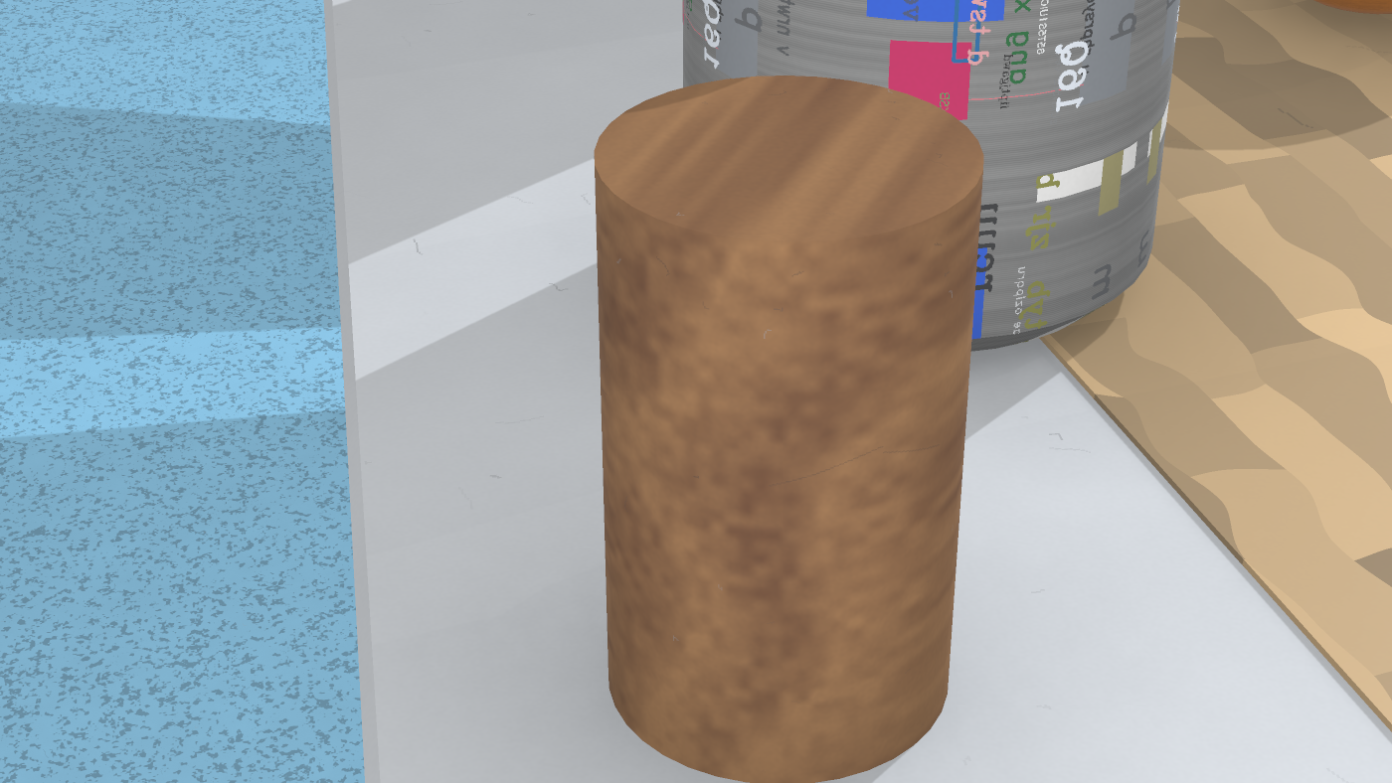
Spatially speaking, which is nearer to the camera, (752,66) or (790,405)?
(790,405)

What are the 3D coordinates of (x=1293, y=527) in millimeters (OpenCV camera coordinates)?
(88, 20, 340)

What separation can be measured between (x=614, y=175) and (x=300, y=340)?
5.253 feet

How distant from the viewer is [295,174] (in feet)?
6.890

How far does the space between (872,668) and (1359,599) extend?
8.1 centimetres

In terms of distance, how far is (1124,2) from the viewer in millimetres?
356

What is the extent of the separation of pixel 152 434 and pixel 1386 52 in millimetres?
1347

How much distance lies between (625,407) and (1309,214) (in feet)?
0.649

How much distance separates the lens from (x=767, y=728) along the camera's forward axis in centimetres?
28.8

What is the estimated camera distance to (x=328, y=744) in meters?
1.411

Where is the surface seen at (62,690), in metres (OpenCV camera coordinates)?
(-0.401, 0.189, 1.457)

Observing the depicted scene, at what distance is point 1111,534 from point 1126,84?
7.4 cm

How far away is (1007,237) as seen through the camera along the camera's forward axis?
1.205 feet

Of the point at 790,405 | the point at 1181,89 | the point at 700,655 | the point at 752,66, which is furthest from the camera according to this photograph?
the point at 1181,89

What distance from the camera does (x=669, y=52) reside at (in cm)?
49.7

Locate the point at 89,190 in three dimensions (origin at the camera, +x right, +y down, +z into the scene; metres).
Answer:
(-0.545, -0.181, 2.073)

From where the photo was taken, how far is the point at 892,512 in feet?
0.904

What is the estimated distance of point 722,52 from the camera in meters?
0.370

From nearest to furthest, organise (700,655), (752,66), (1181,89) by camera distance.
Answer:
(700,655) < (752,66) < (1181,89)

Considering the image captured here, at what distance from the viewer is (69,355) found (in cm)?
181.9

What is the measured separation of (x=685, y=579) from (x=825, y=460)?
0.025m
